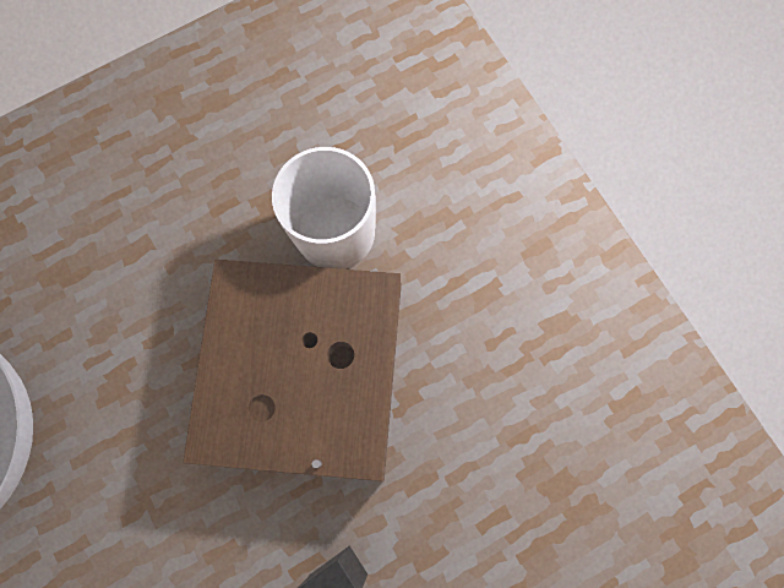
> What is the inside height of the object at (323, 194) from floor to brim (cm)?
10
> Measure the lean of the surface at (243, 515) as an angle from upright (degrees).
90
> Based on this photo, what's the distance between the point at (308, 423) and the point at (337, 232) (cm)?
20
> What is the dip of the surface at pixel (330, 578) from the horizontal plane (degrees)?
0
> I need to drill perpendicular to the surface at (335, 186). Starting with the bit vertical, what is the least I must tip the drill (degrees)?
86
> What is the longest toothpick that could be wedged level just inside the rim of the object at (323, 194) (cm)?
8
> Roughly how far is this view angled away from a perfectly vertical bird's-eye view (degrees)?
14
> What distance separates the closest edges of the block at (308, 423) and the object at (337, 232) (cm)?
1
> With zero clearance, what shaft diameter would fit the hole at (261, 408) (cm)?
2
